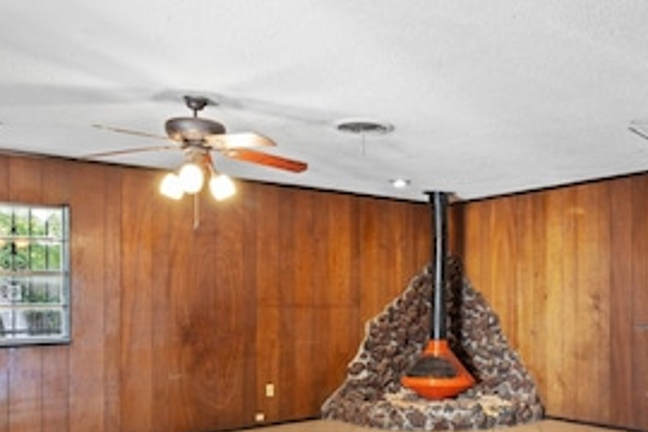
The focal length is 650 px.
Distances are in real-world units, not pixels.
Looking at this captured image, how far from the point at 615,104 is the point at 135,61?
2.63 meters

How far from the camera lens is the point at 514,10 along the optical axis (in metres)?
2.67

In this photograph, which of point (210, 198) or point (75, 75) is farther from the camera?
point (210, 198)

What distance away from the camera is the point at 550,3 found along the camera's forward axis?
2.58 m

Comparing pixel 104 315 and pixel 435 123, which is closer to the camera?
pixel 435 123

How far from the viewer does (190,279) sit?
20.9 feet

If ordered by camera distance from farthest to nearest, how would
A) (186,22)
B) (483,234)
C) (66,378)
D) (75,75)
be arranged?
(483,234) > (66,378) > (75,75) > (186,22)

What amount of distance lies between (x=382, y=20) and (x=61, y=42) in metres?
1.50

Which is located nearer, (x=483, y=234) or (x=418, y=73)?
(x=418, y=73)

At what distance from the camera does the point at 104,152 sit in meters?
5.75

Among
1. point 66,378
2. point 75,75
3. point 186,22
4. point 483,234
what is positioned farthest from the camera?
point 483,234

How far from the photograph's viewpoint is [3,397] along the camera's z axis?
559 centimetres

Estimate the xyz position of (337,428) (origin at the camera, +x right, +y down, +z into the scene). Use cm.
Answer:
(15, 212, 635)

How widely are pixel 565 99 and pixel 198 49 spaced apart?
1997mm

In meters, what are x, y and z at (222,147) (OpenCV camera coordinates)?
(-0.54, -0.37, 4.09)

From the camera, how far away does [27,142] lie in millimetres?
5574

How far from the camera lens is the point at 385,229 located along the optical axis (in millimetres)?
7424

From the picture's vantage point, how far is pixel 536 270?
659 centimetres

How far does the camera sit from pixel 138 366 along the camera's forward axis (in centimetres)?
605

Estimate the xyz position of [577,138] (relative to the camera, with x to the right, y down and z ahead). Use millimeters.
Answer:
(1851, -577, 4533)

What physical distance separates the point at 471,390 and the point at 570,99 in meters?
4.16

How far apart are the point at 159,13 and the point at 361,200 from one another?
449 cm

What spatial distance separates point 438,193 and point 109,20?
4.48 m
